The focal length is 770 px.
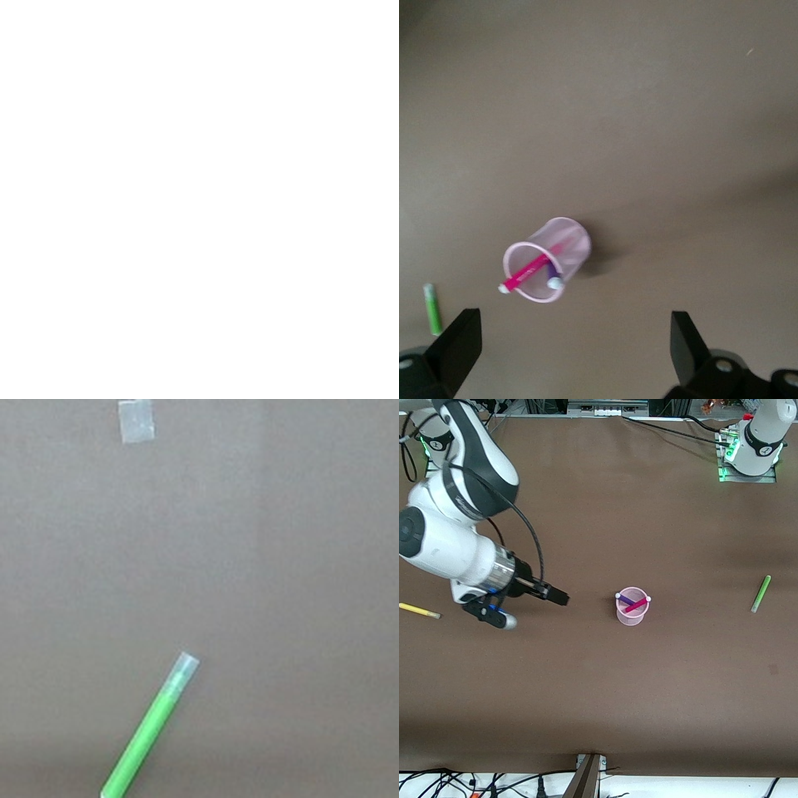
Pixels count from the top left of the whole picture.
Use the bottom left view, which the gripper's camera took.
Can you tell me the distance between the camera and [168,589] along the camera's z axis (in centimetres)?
57.9

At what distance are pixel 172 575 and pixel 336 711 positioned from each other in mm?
163

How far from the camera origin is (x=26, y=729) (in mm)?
571

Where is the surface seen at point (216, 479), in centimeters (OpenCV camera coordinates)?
(1.0, -8.6, 58.1)

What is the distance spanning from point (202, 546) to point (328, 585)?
0.326 ft

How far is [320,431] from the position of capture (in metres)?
0.588

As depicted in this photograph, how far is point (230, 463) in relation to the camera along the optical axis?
0.581 m

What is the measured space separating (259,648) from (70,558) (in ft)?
0.519

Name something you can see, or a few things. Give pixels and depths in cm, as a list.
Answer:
- small pale scrap (137, 419): 57.3 cm

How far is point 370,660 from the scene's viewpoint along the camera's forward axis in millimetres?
598

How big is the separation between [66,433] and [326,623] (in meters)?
0.239

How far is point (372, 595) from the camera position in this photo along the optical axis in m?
0.597

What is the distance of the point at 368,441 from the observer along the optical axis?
0.592 metres

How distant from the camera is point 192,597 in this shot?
582 mm

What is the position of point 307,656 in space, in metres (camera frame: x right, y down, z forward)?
(0.080, 0.045, 0.593)
